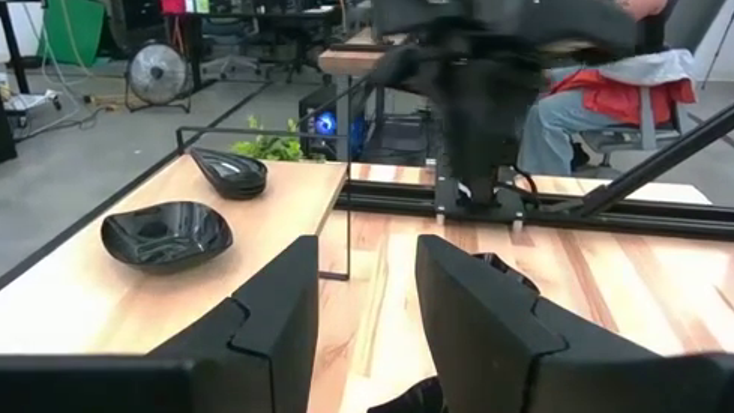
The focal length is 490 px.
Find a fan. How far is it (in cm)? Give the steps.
Location: (158, 83)
Edges: (156, 42), (156, 104)
Apparent size = 104 - 42 = 62 px
True size: about 49.7 cm
Depth = focal length * true size / apparent size = 490 * 49.7 / 62 = 392.8 cm
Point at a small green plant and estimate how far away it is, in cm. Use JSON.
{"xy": [270, 147], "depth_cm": 59.3}
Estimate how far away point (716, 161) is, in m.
2.809
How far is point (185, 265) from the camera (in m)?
0.351
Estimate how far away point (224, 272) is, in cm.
35.7
